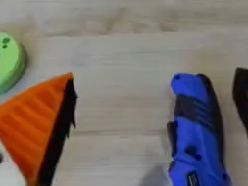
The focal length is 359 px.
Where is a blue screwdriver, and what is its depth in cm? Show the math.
Location: (197, 146)
Endpoints: (171, 156), (223, 156)
Apparent size = 223 − 171 = 52 px
Actual size ≈ 5.0 cm
Distance = focal length × actual size ÷ apparent size = 359 × 5.0 ÷ 52 = 34.5 cm
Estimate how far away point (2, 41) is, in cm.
45.3
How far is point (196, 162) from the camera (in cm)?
32.9
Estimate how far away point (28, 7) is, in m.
0.507
